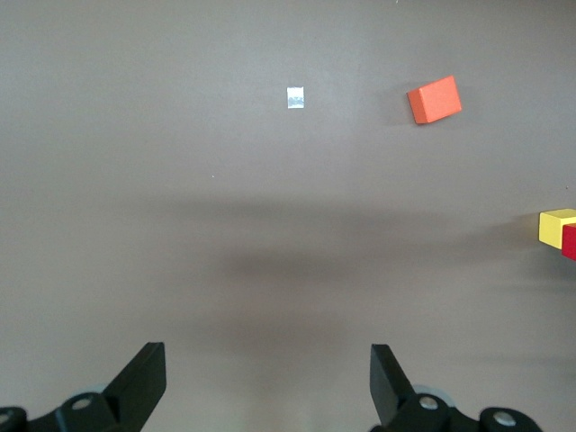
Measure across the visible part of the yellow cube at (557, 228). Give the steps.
True size ~ 6.0 cm
Edge pixels: (557, 210), (557, 247)
Apparent size = 247 - 210 = 37 px
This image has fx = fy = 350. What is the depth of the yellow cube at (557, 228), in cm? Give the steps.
Depth = focal length * true size / apparent size = 350 * 6.0 / 37 = 56.8 cm
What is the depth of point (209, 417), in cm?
64.4
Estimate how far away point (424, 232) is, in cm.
56.3
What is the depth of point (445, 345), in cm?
61.3
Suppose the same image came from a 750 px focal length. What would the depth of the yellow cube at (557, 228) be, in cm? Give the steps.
Depth = focal length * true size / apparent size = 750 * 6.0 / 37 = 121.6 cm
